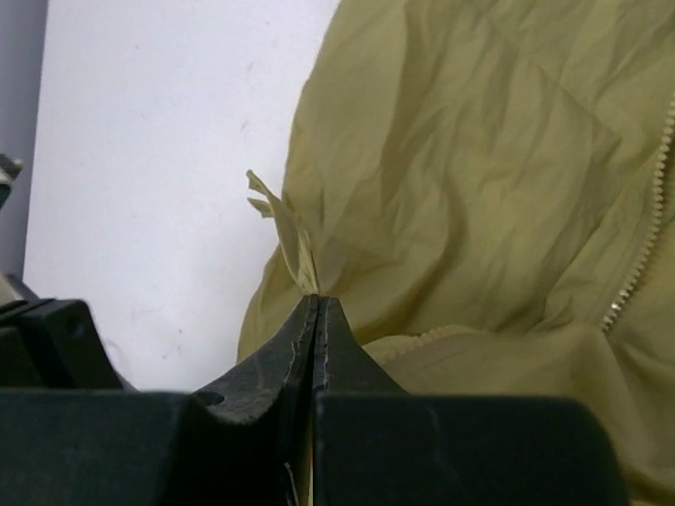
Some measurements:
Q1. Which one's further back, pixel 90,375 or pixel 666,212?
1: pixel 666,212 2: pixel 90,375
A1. 1

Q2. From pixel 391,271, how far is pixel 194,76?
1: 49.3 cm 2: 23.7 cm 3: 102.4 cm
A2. 2

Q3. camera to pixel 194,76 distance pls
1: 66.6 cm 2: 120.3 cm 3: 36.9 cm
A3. 3

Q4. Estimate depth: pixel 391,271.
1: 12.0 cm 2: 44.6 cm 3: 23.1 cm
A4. 3

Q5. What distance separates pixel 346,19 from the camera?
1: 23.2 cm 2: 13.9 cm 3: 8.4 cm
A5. 1

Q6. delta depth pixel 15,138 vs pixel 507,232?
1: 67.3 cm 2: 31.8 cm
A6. 2

